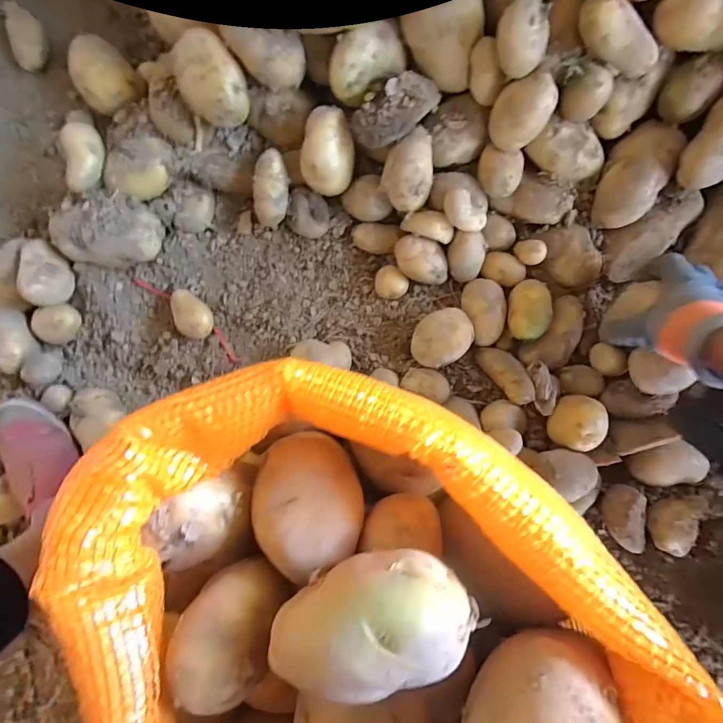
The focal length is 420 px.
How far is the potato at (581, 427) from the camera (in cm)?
43.7
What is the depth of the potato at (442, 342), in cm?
47.2
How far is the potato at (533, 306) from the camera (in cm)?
47.8
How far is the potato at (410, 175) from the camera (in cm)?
46.6
